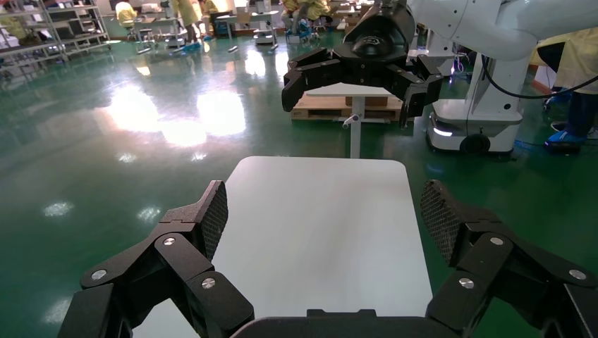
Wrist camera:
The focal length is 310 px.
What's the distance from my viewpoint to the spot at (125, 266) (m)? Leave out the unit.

0.096

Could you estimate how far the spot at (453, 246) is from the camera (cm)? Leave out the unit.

12.4

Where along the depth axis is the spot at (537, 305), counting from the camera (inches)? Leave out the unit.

3.8

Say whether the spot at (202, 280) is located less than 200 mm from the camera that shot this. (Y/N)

Y

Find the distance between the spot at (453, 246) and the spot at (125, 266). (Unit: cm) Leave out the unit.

12.1

